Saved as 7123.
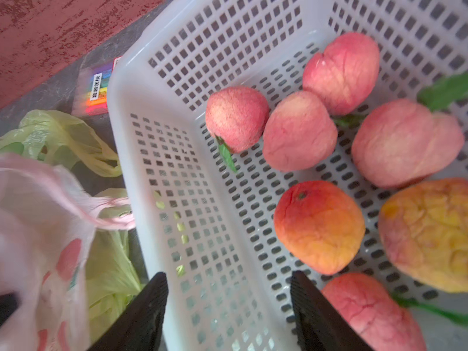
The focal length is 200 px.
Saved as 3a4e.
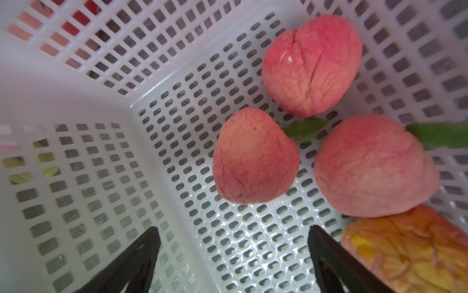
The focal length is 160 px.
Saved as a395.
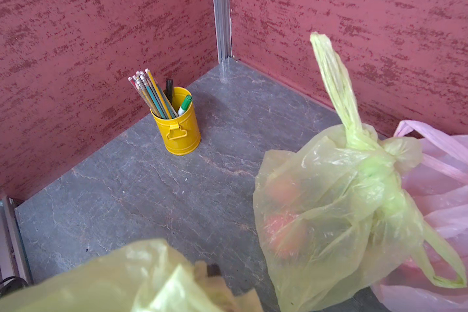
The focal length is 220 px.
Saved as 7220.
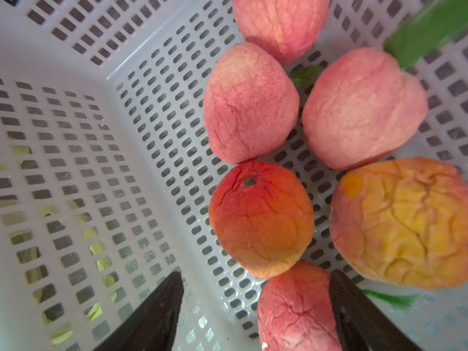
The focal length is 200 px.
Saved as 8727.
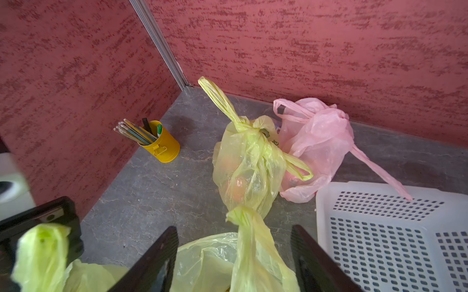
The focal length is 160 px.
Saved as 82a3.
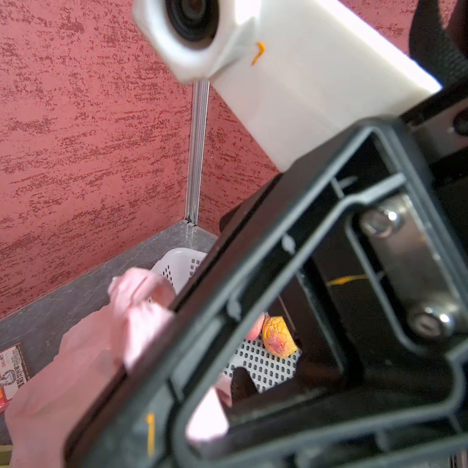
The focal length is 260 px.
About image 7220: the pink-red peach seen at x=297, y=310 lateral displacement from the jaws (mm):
24 right
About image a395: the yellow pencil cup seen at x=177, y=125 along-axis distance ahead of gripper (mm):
364
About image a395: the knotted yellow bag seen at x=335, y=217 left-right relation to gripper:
right
